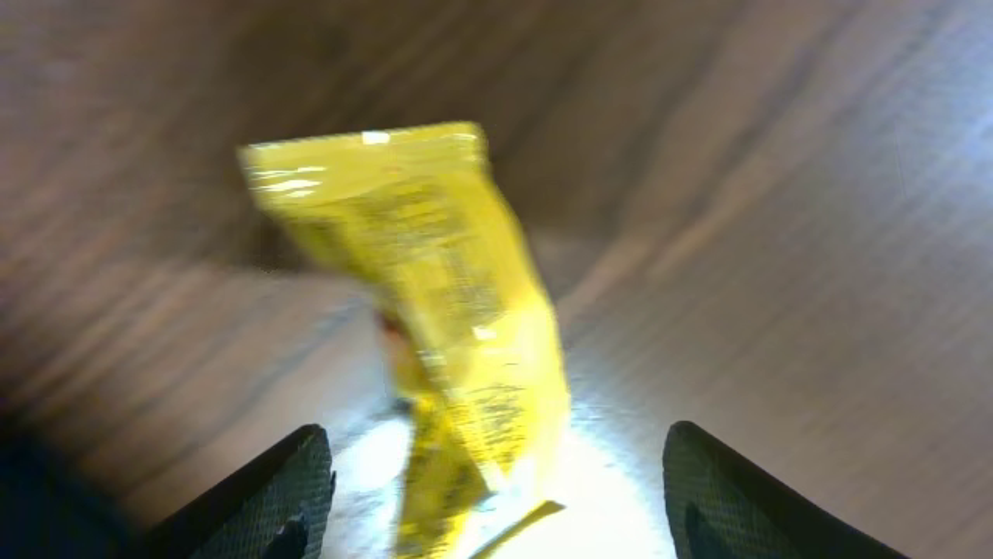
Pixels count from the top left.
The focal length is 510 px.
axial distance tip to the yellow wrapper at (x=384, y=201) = 3 cm.
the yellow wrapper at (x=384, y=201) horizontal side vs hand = Left.
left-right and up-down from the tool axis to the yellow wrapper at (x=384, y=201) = Left 2 cm; up 4 cm.
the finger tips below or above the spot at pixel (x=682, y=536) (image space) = Above.
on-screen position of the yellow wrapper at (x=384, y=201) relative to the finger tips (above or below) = Above.
